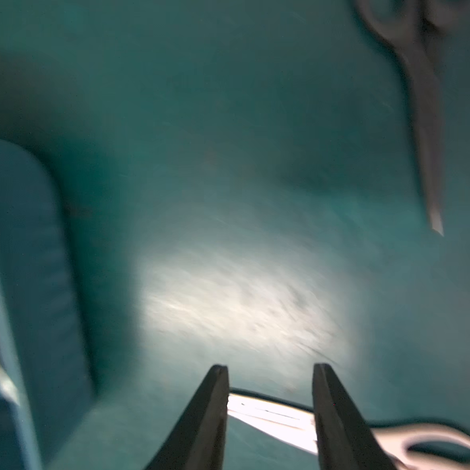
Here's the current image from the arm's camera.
Input: Is the black scissors at (412, 35) leftwards compared to the claw?
Output: No.
Input: Along the tool's up/down axis, how far is the black scissors at (412, 35) from the gripper's pointing line (millimetres)?
Output: 116 millimeters up.
Input: the depth at the black scissors at (412, 35) (millimetres)?
Output: Roughly 161 millimeters.
